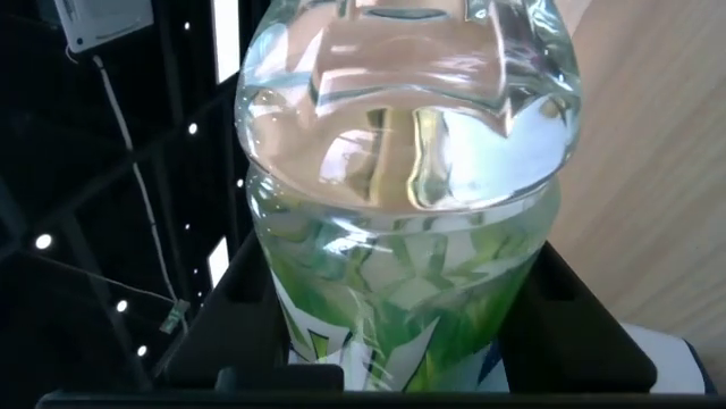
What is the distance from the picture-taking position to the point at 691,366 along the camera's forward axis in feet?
0.441

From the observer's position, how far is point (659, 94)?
220mm

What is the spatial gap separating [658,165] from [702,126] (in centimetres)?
2.8

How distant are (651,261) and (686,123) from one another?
74 mm

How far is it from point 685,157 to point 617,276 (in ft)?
0.234

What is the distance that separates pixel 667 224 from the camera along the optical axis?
183 mm

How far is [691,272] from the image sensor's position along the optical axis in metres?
0.162

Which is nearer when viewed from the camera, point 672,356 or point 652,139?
point 672,356

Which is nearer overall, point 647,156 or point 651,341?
point 651,341

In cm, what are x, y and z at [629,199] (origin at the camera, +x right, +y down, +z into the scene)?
(15.9, -0.4, 22.1)

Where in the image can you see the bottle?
(410,227)

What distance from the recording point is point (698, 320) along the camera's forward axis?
0.153m

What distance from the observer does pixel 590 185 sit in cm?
27.0

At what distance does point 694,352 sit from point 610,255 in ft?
0.300

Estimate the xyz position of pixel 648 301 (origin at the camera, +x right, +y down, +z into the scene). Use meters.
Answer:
(0.140, 0.047, 0.182)

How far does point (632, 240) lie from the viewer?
0.206 metres

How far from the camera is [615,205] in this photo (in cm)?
23.3
